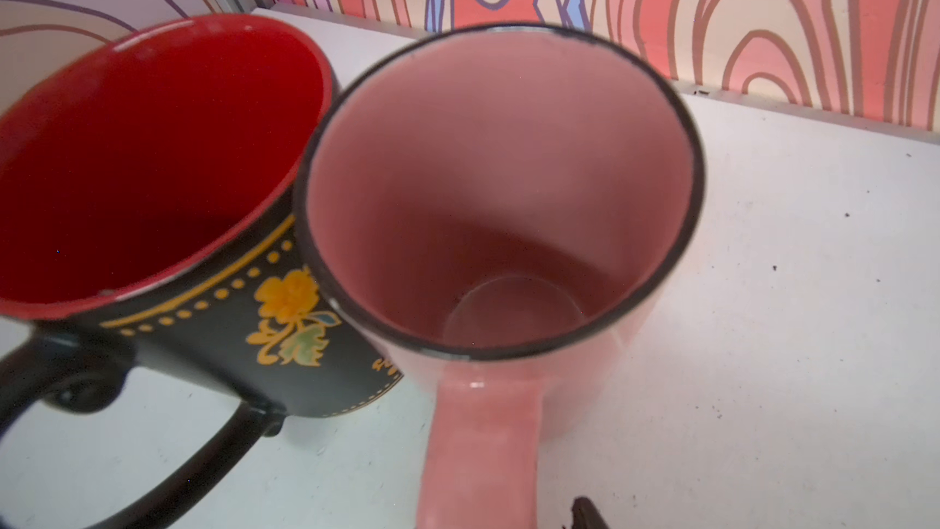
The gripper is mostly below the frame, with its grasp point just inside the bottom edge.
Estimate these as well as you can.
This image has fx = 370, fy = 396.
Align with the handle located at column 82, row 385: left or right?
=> left
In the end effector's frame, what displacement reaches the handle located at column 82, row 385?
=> left: 10.8 centimeters, up: 3.1 centimeters, forward: 1.1 centimeters
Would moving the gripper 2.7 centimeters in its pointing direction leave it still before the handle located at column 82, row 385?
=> nope
